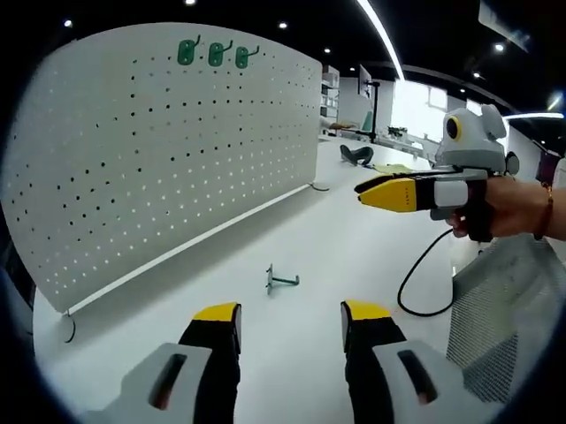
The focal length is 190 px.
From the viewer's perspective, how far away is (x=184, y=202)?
0.26 metres

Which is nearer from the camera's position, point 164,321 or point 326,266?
point 164,321

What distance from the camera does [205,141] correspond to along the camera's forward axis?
253mm

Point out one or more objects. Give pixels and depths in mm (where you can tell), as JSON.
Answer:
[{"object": "pegboard", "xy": [168, 150], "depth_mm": 210}, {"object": "smooth white table", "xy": [354, 238], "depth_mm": 332}, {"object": "green hook", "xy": [281, 281], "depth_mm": 235}, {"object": "black cable", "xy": [409, 274]}]

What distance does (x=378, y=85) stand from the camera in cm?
149.6

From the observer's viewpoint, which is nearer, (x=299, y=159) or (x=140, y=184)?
(x=140, y=184)

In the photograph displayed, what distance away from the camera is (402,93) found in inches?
145.73

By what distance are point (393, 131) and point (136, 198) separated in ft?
13.66

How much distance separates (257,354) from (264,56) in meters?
0.45

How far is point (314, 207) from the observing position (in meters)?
0.43

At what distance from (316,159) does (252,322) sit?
18.21 inches

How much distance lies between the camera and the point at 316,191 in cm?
51.4

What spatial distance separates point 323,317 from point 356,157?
791 mm

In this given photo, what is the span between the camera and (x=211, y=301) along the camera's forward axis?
206 millimetres

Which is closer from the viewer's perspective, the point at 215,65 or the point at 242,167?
the point at 215,65

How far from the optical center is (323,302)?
0.21 m

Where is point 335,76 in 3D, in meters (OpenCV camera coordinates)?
(1.260, -3.692, 3.801)

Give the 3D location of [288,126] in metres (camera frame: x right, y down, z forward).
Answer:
(0.002, -0.201, 0.385)
